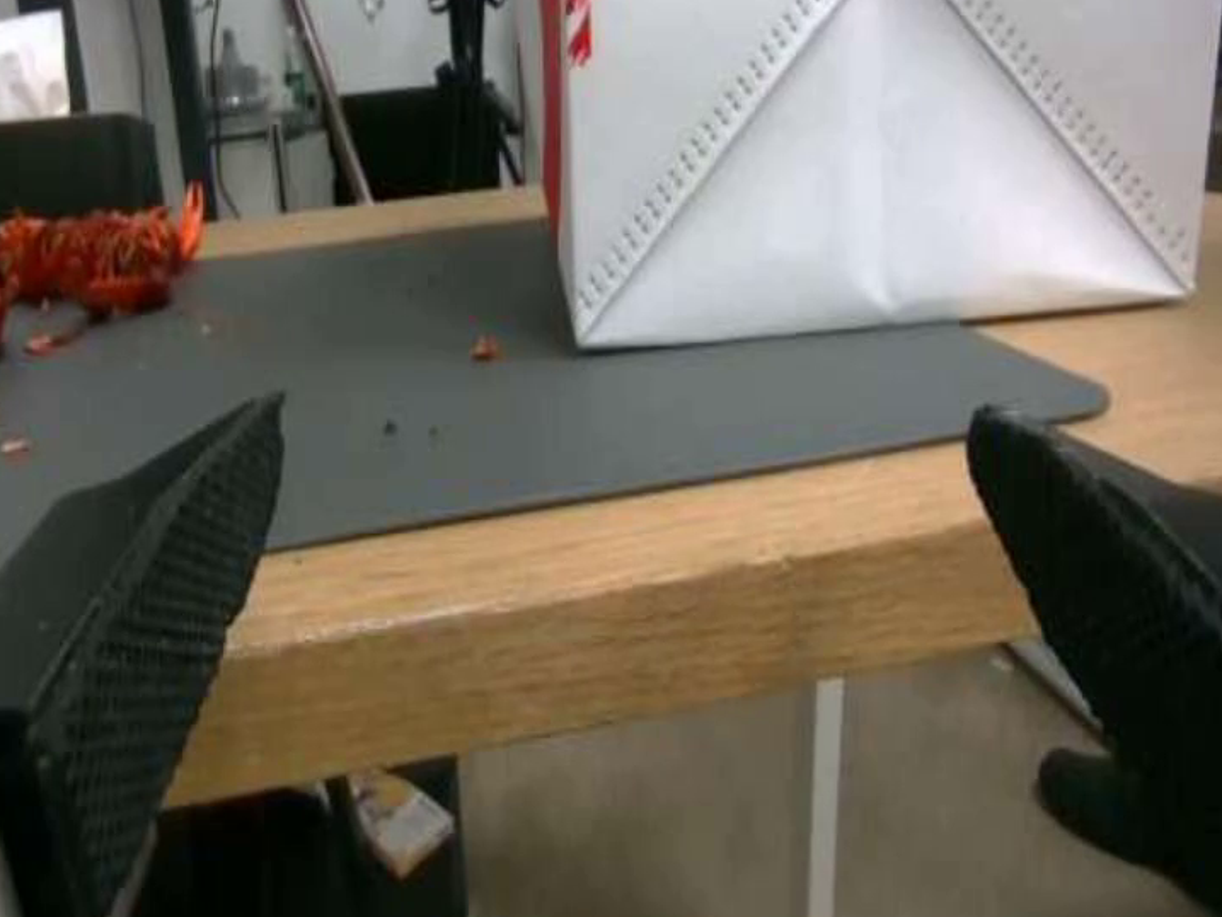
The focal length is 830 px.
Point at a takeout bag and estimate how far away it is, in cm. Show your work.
Pixel: (875, 24)
Edge pixels: (558, 59), (1216, 59)
Size in the image = 1216 − 558 = 658 px
Real size ≈ 19.8 cm
Distance = focal length × real size ÷ size in the image = 830 × 19.8 ÷ 658 = 25.0 cm
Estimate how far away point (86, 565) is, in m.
0.08
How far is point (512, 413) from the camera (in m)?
0.23
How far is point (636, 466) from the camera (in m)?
0.19
